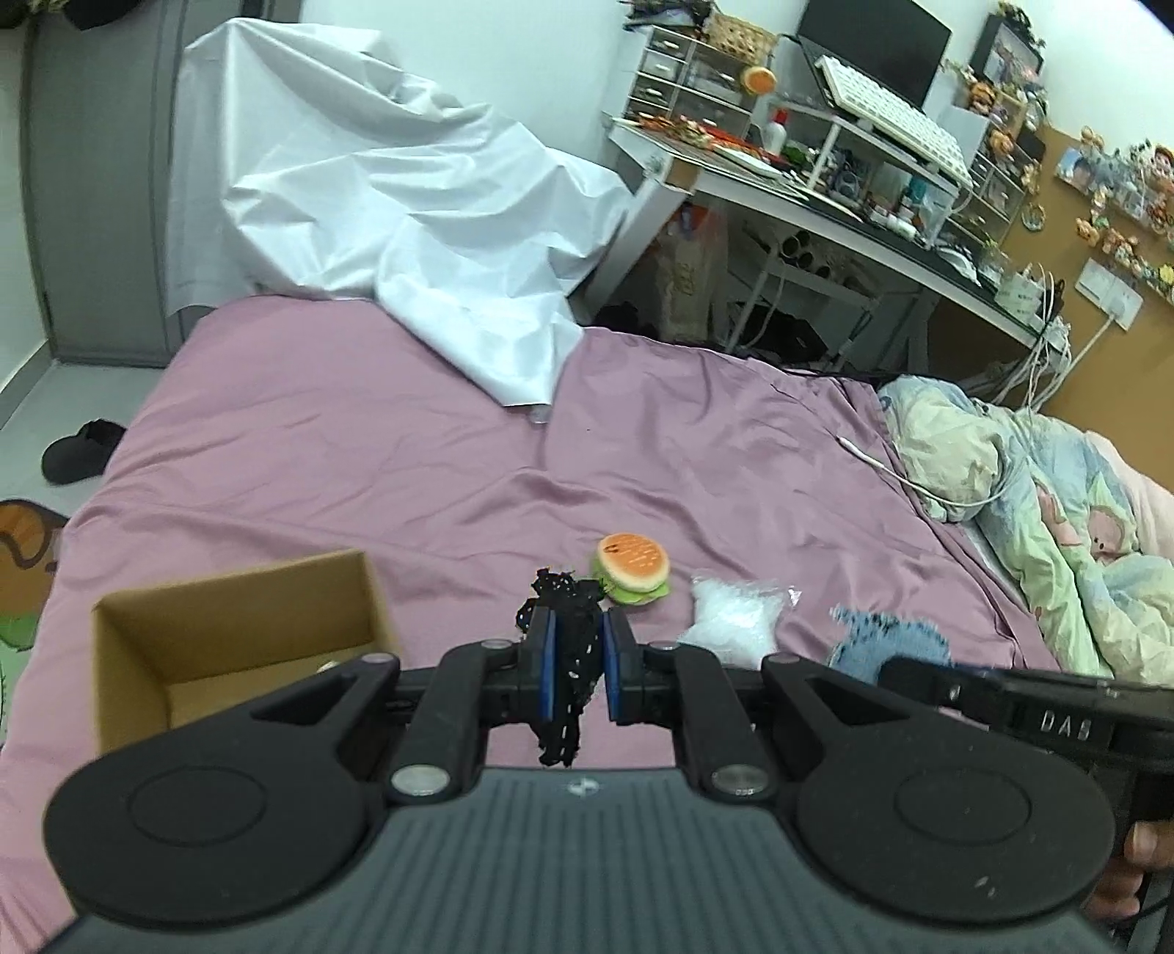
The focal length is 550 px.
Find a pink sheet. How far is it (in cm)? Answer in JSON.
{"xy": [299, 428], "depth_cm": 41.8}
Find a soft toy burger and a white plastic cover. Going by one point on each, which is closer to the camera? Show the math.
Soft toy burger: at (633, 568), depth ≈ 36.5 cm
White plastic cover: at (328, 173), depth ≈ 57.0 cm
Comparison: 36.5 < 57.0
Closer to the camera: soft toy burger
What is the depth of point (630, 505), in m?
0.45
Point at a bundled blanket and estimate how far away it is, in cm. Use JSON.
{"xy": [1033, 481], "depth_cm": 56.0}
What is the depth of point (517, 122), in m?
0.81
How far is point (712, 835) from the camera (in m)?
0.05
